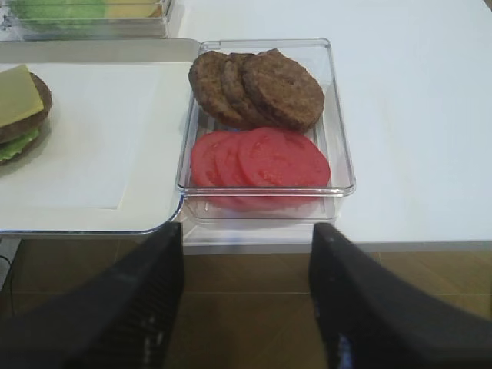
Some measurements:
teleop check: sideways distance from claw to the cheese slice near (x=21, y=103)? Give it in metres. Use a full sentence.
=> The lateral shift required before the jaws line up with the cheese slice near (x=21, y=103) is 0.202 metres to the left.
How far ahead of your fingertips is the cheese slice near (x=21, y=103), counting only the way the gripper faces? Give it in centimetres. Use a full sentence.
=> The along-axis distance from the fingertips to the cheese slice near (x=21, y=103) works out to 24.2 centimetres.
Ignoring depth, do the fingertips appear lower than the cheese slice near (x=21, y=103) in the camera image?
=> Yes.
